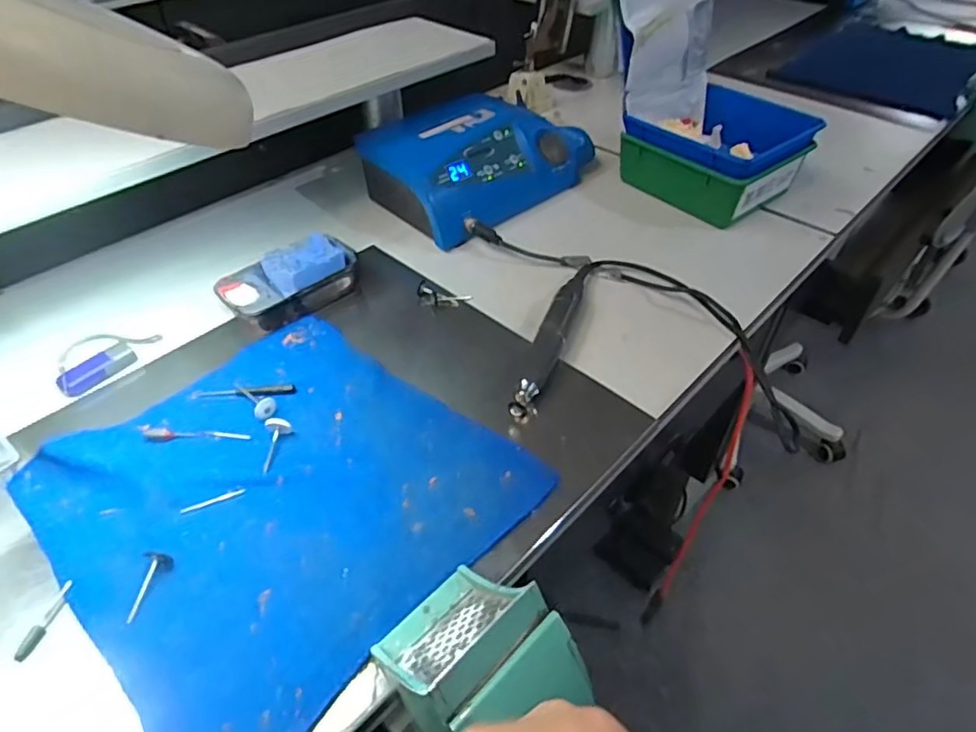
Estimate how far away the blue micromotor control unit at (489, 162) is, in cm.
73.8
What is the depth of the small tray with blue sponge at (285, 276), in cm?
58.9
